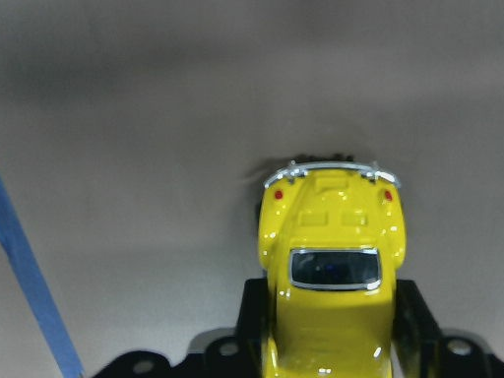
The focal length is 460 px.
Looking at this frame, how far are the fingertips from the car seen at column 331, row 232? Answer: Measured at the fingertips, my distance to the car seen at column 331, row 232 is 4.0 cm.
